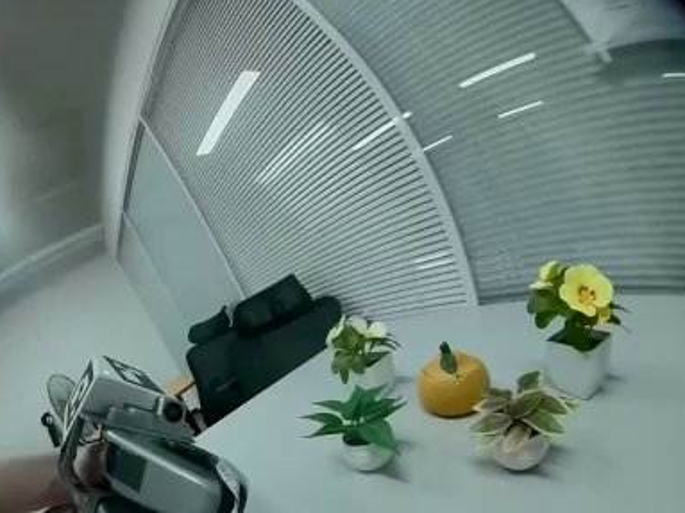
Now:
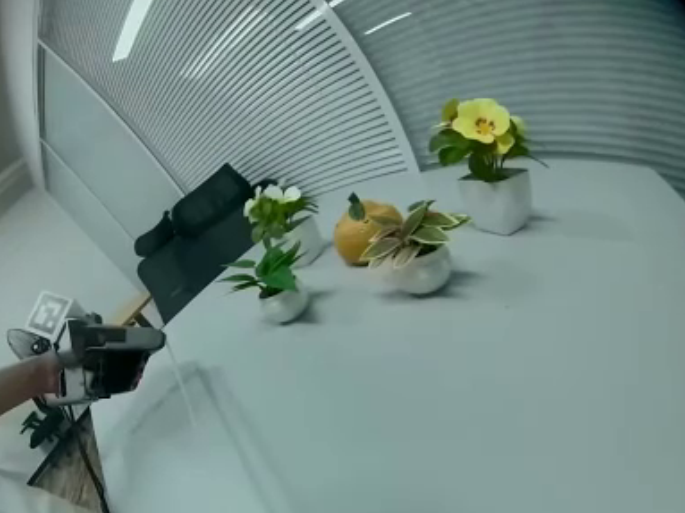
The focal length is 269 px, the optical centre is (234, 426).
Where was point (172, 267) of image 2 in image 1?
[222, 361]
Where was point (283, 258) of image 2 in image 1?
[379, 409]
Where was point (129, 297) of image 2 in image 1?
[172, 378]
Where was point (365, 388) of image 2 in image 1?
out of view
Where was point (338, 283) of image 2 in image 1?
[422, 434]
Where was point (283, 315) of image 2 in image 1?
[367, 465]
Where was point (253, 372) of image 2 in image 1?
out of view
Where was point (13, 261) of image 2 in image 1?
[72, 315]
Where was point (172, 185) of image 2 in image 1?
[234, 282]
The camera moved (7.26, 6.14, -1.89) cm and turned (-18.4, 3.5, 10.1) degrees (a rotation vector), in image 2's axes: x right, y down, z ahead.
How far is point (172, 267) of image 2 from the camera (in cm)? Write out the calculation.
Same point in image 1: (222, 361)
Lens distortion: too large to triangulate
Depth by eye ≈ 127.2 cm
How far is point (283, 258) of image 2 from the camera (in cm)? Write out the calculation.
Same point in image 1: (379, 409)
Lens distortion: too large to triangulate
Depth by eye ≈ 27.1 cm
